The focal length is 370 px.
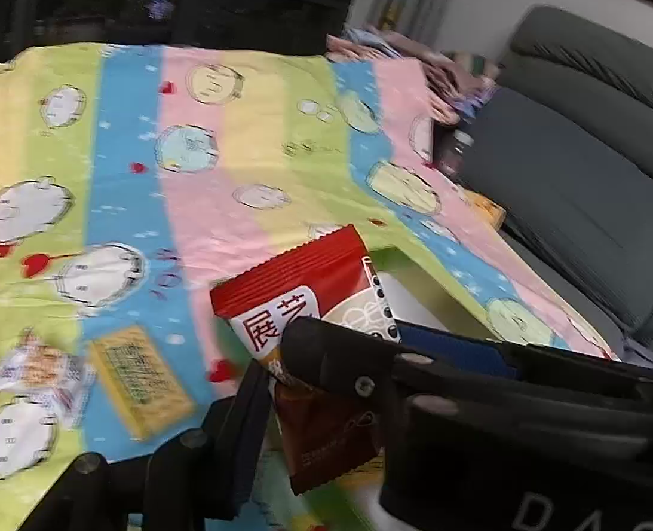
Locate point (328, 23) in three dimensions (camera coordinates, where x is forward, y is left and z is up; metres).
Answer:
(1.318, -0.007, 1.035)

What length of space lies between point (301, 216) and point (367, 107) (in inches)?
13.86

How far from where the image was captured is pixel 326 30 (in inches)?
53.08

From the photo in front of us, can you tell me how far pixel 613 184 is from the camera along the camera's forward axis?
63.2 centimetres

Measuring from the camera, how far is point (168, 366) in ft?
0.868

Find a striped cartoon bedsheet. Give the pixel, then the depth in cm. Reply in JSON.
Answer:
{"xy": [122, 174], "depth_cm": 51.2}

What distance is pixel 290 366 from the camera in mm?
100

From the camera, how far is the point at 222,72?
0.602m

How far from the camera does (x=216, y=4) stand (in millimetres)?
1008

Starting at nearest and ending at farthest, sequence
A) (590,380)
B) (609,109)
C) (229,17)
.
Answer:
(590,380) < (609,109) < (229,17)

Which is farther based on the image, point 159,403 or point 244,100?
point 244,100

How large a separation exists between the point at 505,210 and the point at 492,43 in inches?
32.39

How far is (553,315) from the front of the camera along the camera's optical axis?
0.511 metres

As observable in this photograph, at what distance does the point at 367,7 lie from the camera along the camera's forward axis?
3.909 feet

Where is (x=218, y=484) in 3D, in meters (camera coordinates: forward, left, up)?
(0.062, 0.022, -0.044)

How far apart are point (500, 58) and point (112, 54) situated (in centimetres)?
123.6

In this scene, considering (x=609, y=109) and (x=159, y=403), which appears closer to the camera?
(x=159, y=403)

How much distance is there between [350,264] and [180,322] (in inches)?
9.88
